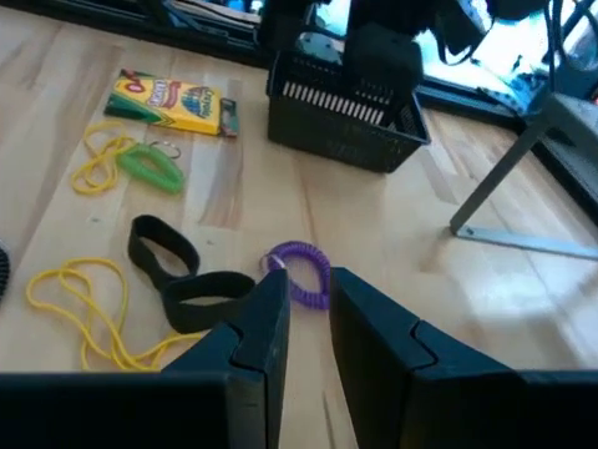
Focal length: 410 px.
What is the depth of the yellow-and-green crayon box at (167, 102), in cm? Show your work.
Actual size ≈ 11.5 cm
Opposite edges: (112, 91), (237, 116)
Size in the image = √((237 − 112)² + (116 − 91)²) = 127 px
Depth = focal length × actual size ÷ size in the image = 410 × 11.5 ÷ 127 = 37.1 cm
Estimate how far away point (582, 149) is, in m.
0.254
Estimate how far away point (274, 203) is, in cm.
32.8
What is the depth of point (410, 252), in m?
0.333
